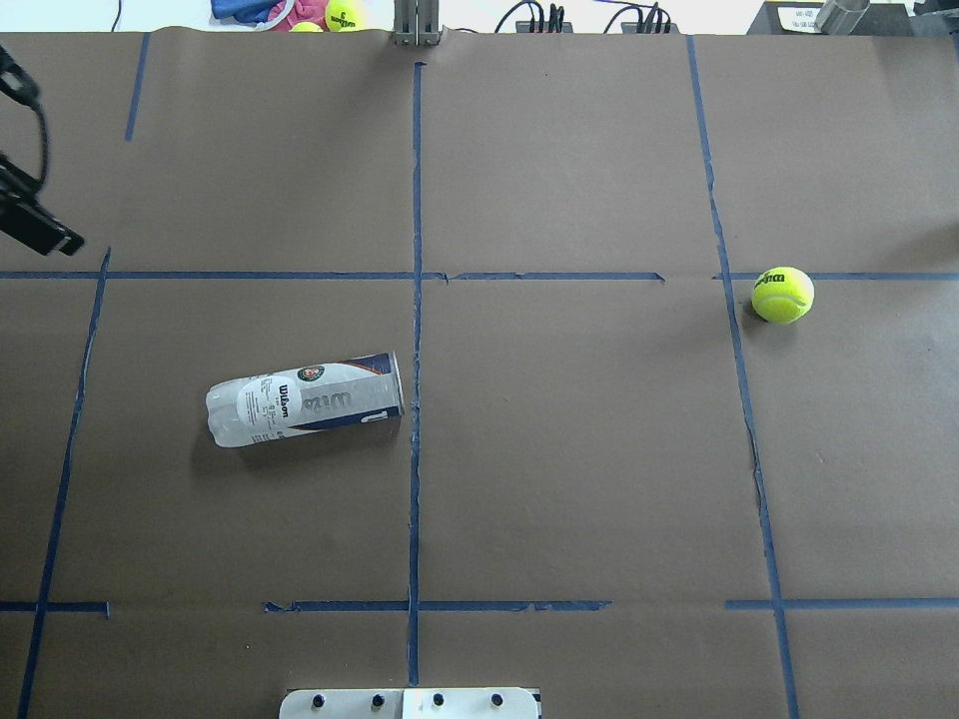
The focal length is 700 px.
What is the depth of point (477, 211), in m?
0.94
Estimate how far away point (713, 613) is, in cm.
75.7
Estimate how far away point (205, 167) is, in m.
0.95
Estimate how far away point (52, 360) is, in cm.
85.3
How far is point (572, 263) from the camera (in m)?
0.90
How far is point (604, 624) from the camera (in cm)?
75.3
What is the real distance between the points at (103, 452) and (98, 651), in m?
0.22
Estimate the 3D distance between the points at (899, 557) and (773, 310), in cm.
30.8
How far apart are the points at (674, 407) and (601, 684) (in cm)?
32.1
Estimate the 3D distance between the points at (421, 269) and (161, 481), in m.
0.40
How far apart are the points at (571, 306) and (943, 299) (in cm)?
47.6
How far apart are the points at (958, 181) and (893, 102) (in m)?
0.14
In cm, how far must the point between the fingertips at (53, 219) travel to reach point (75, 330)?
21.7
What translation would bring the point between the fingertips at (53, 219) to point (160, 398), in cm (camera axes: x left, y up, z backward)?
-4.7, -18.4, -14.9
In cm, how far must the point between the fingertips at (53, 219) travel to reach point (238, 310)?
24.5
